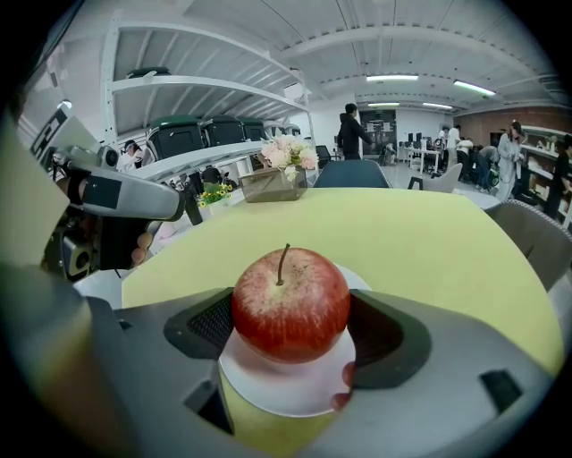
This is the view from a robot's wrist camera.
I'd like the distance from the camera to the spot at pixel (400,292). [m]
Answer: 0.114 meters
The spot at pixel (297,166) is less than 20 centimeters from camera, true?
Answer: No
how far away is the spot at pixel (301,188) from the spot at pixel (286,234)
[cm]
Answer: 21.7 centimeters
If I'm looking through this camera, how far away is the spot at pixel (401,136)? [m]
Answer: 3.971 meters
